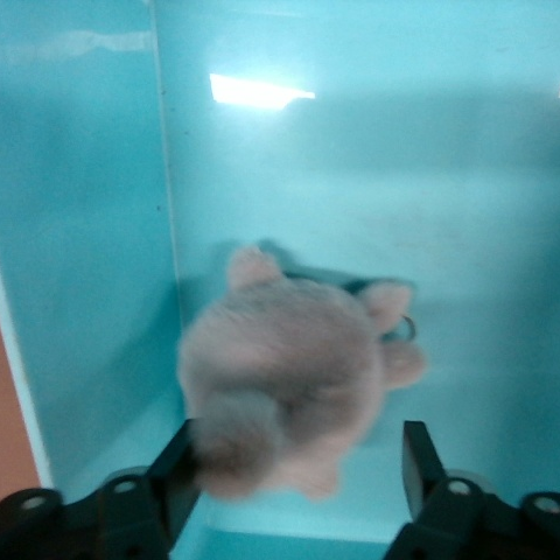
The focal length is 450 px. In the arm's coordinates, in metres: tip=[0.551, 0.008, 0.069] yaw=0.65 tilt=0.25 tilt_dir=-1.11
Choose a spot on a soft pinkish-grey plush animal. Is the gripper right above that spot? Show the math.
Soft pinkish-grey plush animal: pixel (288, 385)
Spot straight below the gripper: (304, 456)
Offset right in the image ≈ -0.006 m
Offset up in the image ≈ 0.023 m
Image right, in the arm's axes = (cos(yaw), sin(yaw)) = (cos(0.65), sin(0.65)) = (0.796, 0.605)
Image up, in the arm's axes = (-sin(yaw), cos(yaw)) = (-0.605, 0.796)
Move = offset right × image right + offset up × image up = -0.006 × (0.796, 0.605) + 0.023 × (-0.605, 0.796) = (-0.019, 0.015) m
New position = tip + move = (0.551, 0.008) + (-0.019, 0.015) = (0.532, 0.023) m
Distance to move = √((-0.019)² + 0.015²) = 0.024 m
Lined up (within 0.02 m)? 0.024 ≥ 0.02, so no
